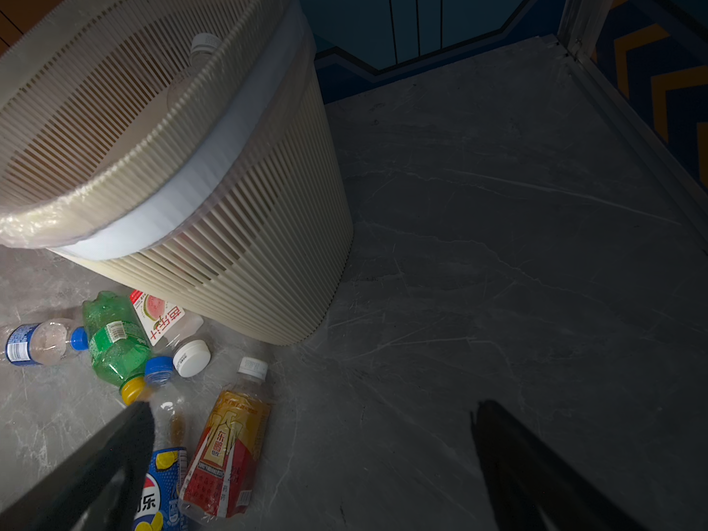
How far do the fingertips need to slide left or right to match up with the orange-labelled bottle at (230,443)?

Left: 0.073 meters.

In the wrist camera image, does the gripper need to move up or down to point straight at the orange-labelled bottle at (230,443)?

Down.

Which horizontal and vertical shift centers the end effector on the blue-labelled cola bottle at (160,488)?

Left: 0.140 meters, then down: 0.254 meters.

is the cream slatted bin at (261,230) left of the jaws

Yes.

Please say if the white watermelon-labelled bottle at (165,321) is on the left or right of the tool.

Left.

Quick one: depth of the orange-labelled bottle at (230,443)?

0.304 meters.

